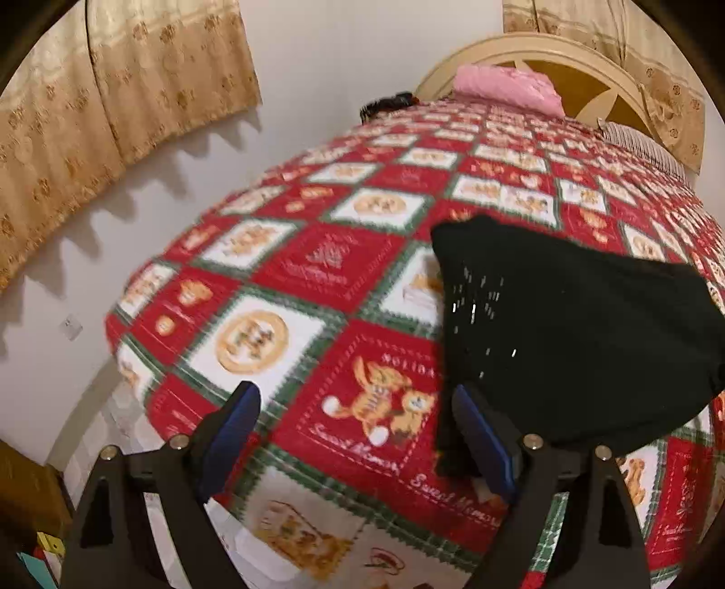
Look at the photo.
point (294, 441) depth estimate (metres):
0.130
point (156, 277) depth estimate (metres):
0.250
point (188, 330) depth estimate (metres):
0.190
